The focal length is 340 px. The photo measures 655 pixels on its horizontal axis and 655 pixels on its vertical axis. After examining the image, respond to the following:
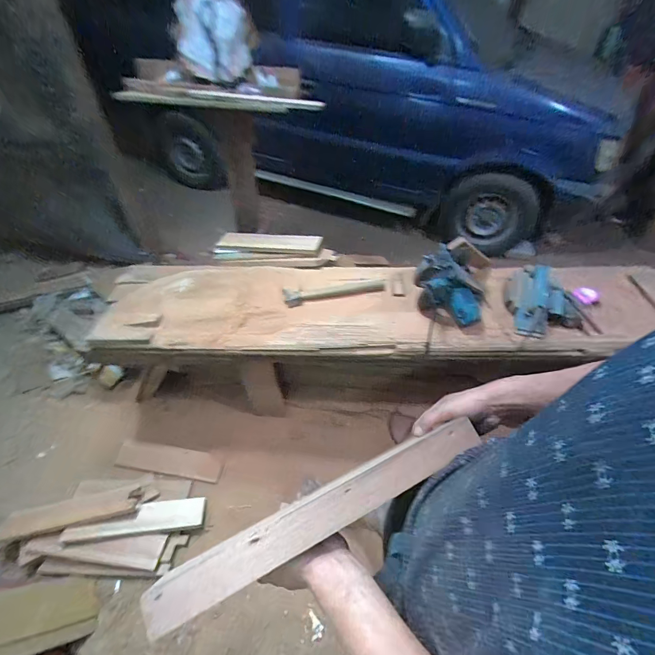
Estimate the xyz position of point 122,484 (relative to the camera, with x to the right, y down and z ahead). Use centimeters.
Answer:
(-80.8, 62.0, 135.6)

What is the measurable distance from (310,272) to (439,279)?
47.7 centimetres

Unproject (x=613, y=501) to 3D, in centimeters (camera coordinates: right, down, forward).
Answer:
(15.8, 9.6, 19.0)

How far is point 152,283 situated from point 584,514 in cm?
141.9

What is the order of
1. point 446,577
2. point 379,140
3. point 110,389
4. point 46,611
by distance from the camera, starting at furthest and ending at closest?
point 379,140 > point 110,389 > point 46,611 > point 446,577

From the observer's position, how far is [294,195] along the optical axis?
8.877ft

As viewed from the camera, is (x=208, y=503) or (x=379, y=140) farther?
(x=379, y=140)

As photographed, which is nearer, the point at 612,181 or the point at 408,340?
the point at 408,340

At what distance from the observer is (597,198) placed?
214.4cm

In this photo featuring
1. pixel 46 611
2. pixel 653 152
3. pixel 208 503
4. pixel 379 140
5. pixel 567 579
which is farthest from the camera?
pixel 653 152

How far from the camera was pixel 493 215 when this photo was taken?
2.276m

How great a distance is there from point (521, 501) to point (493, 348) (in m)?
0.840

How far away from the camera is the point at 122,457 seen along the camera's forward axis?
143.9cm

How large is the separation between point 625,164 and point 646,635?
2.679 m

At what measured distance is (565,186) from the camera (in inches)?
76.08

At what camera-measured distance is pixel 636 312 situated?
1.049m

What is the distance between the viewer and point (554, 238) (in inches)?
93.41

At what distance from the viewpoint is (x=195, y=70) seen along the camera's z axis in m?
1.201

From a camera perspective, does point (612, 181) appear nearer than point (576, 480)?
No

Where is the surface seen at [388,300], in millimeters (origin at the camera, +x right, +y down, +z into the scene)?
(211, -93, 1192)

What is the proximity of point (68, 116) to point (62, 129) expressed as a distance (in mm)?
104

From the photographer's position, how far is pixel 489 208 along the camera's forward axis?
2.241 m

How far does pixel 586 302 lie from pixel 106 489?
1.832 meters
